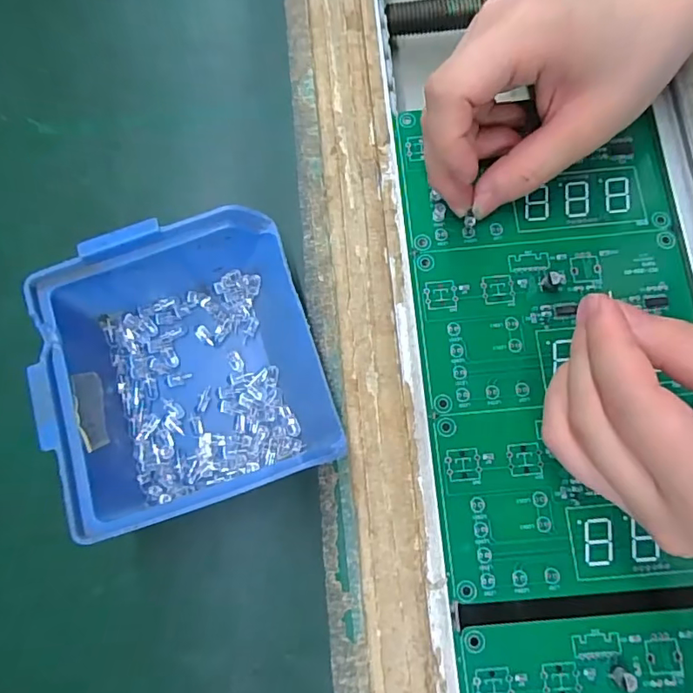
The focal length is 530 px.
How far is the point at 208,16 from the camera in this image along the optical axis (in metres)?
0.28

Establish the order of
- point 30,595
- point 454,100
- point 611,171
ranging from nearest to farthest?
point 454,100
point 30,595
point 611,171

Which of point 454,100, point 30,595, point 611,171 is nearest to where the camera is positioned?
point 454,100

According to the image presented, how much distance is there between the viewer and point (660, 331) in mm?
188

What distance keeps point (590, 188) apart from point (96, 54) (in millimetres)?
258

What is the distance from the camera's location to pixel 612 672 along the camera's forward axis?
0.21 metres

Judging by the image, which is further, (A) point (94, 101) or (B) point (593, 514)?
(A) point (94, 101)

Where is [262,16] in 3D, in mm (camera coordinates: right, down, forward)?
(-44, -173, 276)

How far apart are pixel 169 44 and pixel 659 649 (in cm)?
35.6

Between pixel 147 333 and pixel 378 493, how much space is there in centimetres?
12.2

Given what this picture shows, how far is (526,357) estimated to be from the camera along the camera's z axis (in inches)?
9.36

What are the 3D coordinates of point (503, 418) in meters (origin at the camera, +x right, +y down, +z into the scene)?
(0.069, 0.032, 0.232)

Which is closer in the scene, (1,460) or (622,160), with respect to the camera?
(1,460)

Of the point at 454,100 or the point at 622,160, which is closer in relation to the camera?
the point at 454,100

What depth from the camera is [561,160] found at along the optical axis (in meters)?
0.22

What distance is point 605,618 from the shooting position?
214 mm

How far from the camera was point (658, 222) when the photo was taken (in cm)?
25.0

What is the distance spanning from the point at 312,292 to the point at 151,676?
0.17 m

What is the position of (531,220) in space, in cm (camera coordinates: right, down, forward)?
(8.9, -6.0, 25.3)

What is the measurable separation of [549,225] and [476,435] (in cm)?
10.7

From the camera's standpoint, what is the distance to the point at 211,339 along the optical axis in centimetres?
23.3

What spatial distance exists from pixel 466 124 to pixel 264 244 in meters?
0.09

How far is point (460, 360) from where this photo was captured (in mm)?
238
